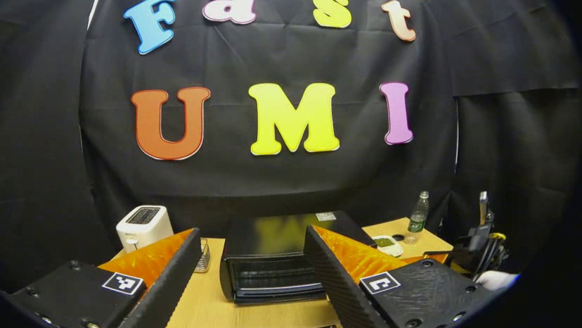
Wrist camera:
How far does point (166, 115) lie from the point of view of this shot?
69.3 centimeters.
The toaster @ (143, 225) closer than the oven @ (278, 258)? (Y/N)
N.
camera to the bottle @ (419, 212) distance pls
62.1 centimeters.
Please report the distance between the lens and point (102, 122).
60.8 centimeters.
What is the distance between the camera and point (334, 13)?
76.7 centimeters.
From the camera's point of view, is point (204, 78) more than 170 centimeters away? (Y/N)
N.
